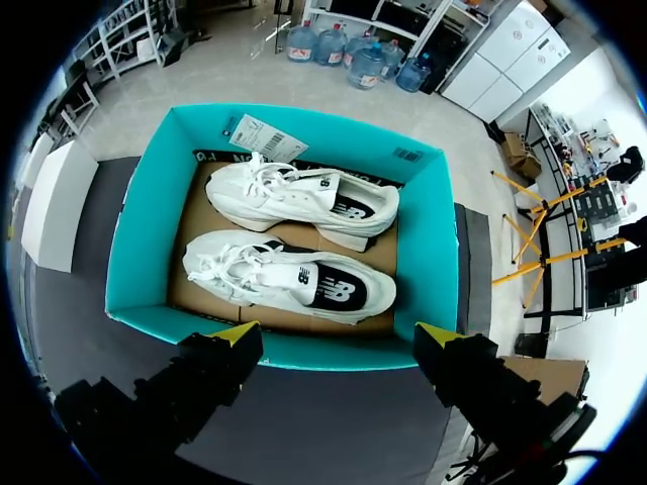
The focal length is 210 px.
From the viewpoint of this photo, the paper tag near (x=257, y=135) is 0.262 metres away.
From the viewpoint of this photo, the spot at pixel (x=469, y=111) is 1.899 metres away.
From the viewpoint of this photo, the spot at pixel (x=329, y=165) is 0.333 metres away.
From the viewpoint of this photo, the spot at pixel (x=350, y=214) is 0.318 metres away.
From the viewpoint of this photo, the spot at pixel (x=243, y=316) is 0.292 metres away.
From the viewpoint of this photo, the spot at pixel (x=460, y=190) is 1.483 metres away.
